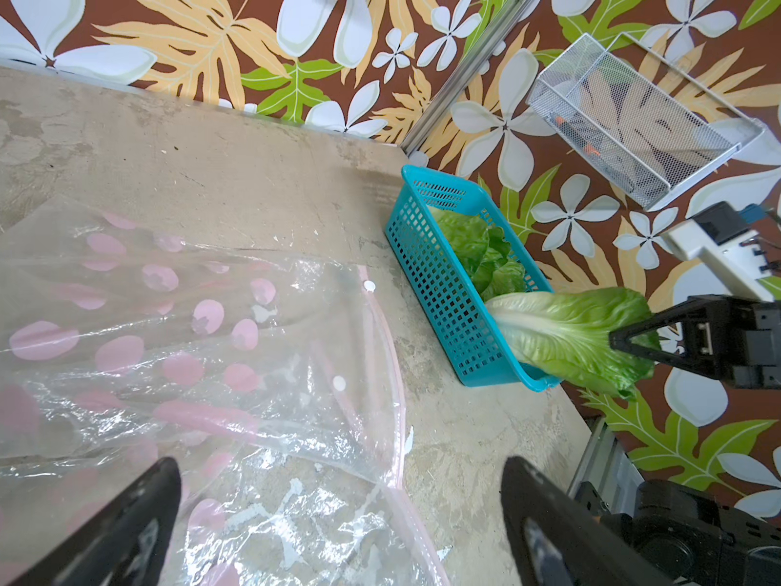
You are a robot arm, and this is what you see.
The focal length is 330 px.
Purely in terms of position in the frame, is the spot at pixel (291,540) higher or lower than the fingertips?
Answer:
Lower
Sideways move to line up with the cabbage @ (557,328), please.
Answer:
Right: 25.1 centimeters
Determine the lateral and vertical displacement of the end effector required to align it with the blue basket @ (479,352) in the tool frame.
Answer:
Right: 18.0 centimeters / down: 18.1 centimeters
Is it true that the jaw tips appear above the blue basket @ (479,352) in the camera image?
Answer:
No
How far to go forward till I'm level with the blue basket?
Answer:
29.4 centimeters
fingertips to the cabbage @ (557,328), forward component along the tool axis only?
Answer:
26.5 centimeters
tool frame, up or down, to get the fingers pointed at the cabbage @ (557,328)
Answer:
Down
